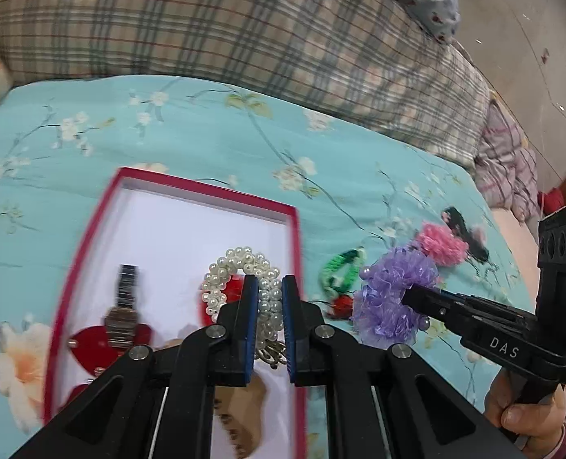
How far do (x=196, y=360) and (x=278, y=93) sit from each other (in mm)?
431

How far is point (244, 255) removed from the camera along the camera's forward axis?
0.456 feet

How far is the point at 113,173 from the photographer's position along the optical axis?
0.783 feet

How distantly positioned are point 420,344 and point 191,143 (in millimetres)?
393

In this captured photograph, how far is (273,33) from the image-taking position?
303 millimetres

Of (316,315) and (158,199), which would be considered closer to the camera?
(316,315)

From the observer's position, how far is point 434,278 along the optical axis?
0.558 ft

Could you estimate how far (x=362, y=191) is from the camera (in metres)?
0.385

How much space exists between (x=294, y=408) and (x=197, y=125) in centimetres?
34.4

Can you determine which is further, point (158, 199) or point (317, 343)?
point (158, 199)

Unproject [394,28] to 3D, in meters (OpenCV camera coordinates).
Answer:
(0.235, -0.400, 0.351)

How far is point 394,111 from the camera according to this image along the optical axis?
0.495 m

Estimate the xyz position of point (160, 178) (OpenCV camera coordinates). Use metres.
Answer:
(-0.132, -0.054, 0.246)

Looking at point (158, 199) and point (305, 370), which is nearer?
point (305, 370)

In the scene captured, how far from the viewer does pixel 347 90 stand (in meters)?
0.427

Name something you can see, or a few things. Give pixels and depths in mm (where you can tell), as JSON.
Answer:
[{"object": "floral teal bedspread", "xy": [207, 134], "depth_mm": 307}, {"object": "pearl bracelet", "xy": [242, 265]}, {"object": "plaid pillow", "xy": [207, 20], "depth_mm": 261}, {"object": "red-rimmed box", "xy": [89, 236], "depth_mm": 181}]

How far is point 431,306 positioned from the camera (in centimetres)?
15.0

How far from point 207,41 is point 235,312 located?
38.3 centimetres
